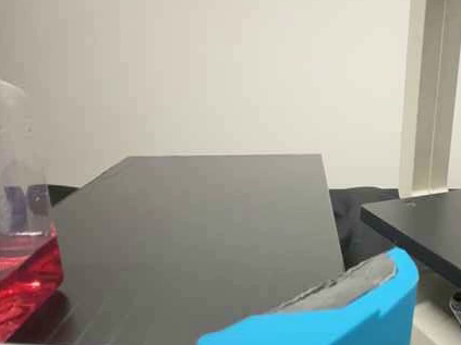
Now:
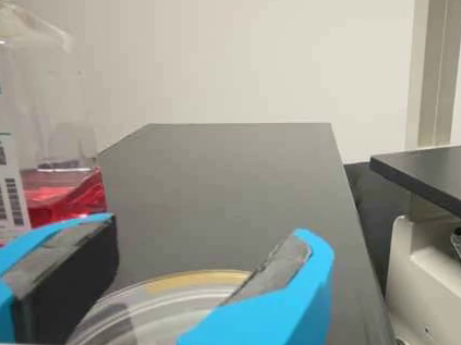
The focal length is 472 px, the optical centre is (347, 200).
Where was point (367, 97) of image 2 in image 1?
[361, 121]
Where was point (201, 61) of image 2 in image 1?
[190, 85]
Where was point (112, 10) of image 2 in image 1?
[99, 33]
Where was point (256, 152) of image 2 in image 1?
[240, 193]
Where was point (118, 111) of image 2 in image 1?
[104, 136]
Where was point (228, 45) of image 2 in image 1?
[218, 68]
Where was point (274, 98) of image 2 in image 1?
[265, 122]
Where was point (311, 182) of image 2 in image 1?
[296, 233]
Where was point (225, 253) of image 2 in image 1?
[191, 335]
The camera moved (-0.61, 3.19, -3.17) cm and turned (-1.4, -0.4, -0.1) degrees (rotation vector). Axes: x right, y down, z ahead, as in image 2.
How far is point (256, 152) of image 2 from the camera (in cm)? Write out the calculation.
In image 1: (240, 193)
Lens distortion: small
With the camera's turn undone = (240, 193) rotated by (1.4, 0.4, 0.1) degrees = (243, 181)
Disparity in y = 181 - 152 = 29 px
Pixels from centre = 181 - 200 = -19 px
Depth = (focal length * move down - pixels from centre * move ahead) / disparity = (472 * 3.19 - (-19) * (-3.17)) / 29 = (1505.68 - 60.23) / 29 = 1445.45 / 29 = 49.8 cm
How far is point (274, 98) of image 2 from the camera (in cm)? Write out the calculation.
In image 1: (265, 122)
Lens distortion: small
With the camera's turn undone = (265, 122) rotated by (1.4, 0.4, 0.1) degrees = (268, 110)
Disparity in y = 110 - 98 = 12 px
Pixels from centre = 110 - 200 = -90 px
Depth = (focal length * move down - pixels from centre * move ahead) / disparity = (472 * 3.19 - (-90) * (-3.17)) / 12 = (1505.68 - 285.3) / 12 = 1220.38 / 12 = 101.7 cm
